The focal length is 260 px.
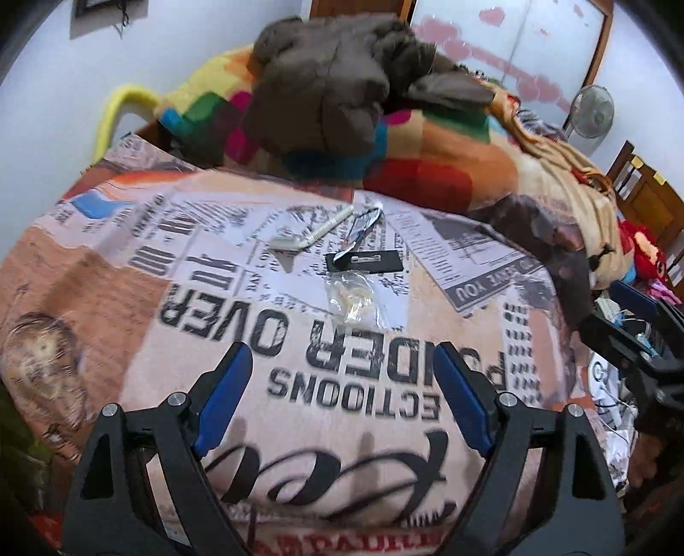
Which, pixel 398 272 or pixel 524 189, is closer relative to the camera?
pixel 398 272

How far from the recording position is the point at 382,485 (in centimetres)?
14.1

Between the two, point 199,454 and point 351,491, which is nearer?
point 199,454

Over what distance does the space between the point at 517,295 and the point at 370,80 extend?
0.31 meters

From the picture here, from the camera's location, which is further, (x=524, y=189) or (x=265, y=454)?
(x=524, y=189)

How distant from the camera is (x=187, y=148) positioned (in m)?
0.47

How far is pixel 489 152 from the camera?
0.37 metres

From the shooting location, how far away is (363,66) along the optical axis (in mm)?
246

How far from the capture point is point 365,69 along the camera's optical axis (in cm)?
24.6

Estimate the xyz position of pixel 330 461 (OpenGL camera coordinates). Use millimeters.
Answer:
(-9, -129, -149)

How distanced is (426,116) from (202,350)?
440mm

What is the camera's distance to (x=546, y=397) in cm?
19.0

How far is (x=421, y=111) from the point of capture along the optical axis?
0.36 meters

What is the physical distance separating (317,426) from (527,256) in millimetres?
351

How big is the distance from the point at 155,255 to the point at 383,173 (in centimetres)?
33.5

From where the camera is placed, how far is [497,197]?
1.166 feet

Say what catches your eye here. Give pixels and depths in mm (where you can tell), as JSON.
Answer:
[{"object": "white ribbed stick", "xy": [319, 231], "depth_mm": 261}, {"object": "multicoloured blanket", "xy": [428, 171], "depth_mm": 369}, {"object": "clear plastic wrapper", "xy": [353, 300]}, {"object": "thin shiny wrapper", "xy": [364, 220], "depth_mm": 277}, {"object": "black card", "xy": [366, 262], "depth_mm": 252}, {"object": "newspaper-print bedspread", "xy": [214, 308], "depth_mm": 205}]

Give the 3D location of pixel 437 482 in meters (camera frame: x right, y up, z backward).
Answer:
(0.072, -0.156, -0.144)
